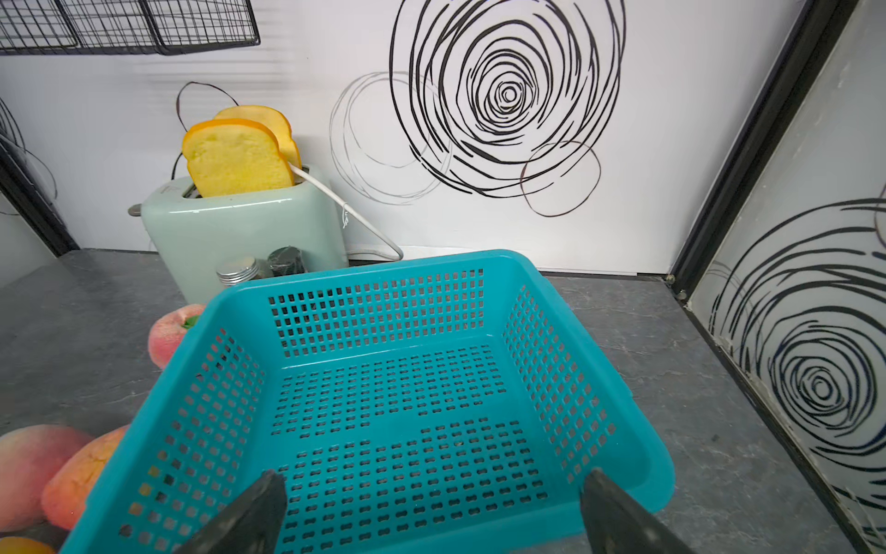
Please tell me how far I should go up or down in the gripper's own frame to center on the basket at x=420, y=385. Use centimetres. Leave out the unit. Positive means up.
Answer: -17.7
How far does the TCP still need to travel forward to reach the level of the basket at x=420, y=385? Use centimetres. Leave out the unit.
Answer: 20.3
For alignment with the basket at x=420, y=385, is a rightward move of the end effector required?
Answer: no
